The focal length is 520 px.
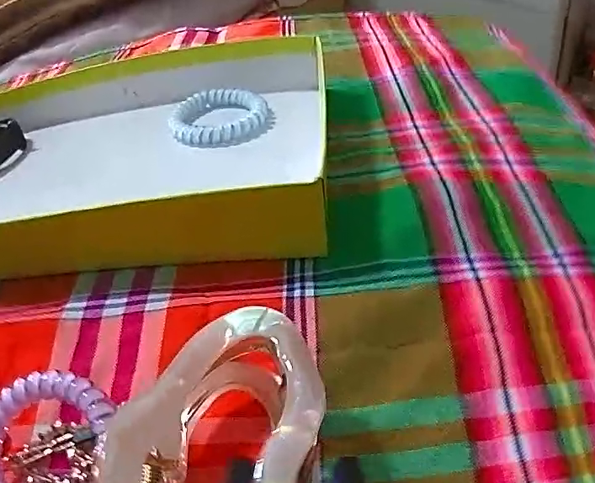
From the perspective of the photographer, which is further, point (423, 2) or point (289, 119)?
point (423, 2)

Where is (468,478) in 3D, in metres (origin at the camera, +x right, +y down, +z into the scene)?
(0.048, 0.063, 0.125)

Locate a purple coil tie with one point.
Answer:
(41, 454)

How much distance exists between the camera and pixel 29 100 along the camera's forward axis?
0.303 metres

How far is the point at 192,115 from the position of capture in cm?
28.1

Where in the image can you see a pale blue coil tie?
(220, 116)

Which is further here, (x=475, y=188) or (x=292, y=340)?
(x=475, y=188)

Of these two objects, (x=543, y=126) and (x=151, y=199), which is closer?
(x=151, y=199)

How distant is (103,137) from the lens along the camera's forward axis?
0.927 ft

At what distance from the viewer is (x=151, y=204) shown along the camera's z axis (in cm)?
17.8

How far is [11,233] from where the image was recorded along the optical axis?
184 mm

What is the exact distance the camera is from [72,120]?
310 millimetres

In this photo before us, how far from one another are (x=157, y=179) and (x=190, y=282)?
7.4cm

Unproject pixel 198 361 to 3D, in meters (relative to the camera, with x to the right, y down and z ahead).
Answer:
(-0.025, 0.029, 0.124)

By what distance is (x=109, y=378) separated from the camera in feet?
0.527

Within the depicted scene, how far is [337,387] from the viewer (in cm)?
15.1

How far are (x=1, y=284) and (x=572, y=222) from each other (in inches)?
9.69

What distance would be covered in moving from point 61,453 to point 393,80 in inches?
10.36

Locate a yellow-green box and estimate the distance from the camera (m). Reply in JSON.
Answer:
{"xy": [91, 252], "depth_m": 0.193}

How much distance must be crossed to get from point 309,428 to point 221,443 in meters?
0.044
